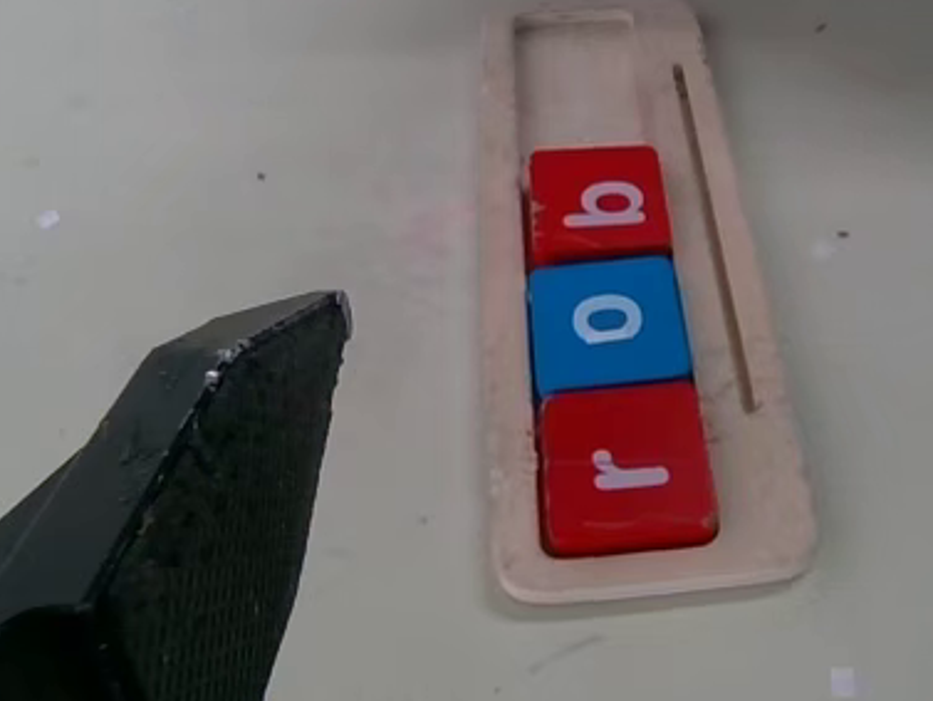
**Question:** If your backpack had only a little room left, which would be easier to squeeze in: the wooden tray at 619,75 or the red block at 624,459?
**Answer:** the red block

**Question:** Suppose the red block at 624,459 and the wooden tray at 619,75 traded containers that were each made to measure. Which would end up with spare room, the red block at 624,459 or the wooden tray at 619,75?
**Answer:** the red block

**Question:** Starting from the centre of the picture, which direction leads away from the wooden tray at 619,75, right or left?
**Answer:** left

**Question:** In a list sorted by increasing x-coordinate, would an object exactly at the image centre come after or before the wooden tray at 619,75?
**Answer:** before

